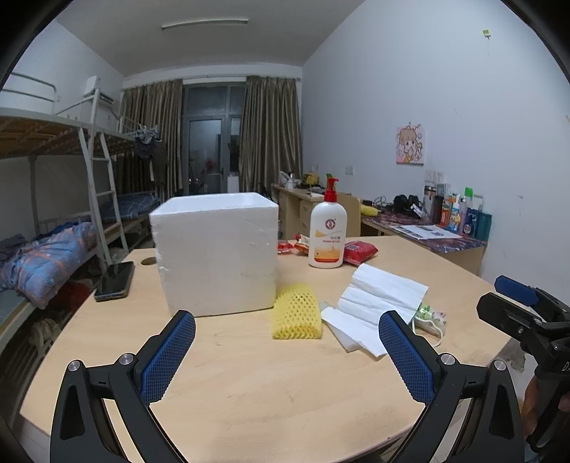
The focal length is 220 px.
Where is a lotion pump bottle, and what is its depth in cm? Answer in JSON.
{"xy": [328, 232], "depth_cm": 45.1}
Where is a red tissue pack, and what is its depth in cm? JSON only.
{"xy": [360, 251], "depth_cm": 49.9}
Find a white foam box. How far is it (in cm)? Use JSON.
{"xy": [215, 253], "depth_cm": 27.3}
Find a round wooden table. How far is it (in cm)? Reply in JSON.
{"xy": [249, 373], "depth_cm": 20.6}
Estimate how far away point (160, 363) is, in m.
0.066
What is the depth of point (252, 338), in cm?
26.5
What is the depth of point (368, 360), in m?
0.225
